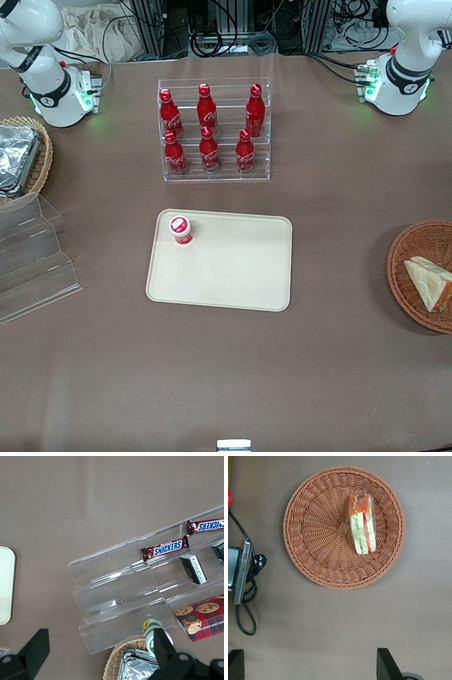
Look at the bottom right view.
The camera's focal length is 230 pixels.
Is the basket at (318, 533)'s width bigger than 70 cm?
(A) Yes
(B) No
B

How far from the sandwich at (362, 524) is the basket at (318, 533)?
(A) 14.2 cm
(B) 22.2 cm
A

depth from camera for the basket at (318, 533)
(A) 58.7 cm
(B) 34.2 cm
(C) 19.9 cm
A

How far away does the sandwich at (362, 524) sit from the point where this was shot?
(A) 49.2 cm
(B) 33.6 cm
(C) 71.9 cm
A

